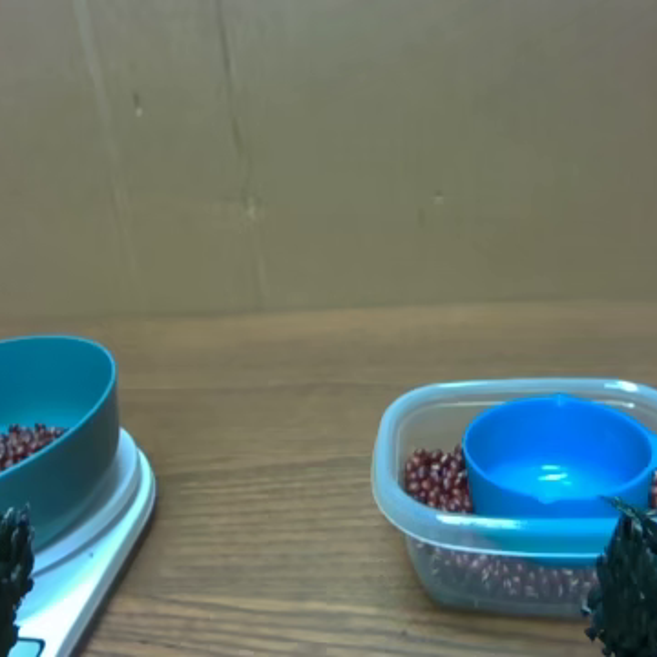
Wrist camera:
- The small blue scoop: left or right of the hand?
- right
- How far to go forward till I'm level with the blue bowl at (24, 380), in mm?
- 271 mm
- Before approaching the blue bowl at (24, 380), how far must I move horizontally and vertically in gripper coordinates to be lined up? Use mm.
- left by 201 mm; down by 126 mm
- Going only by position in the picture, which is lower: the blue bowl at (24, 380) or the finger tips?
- the finger tips
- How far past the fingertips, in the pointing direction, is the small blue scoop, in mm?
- 194 mm
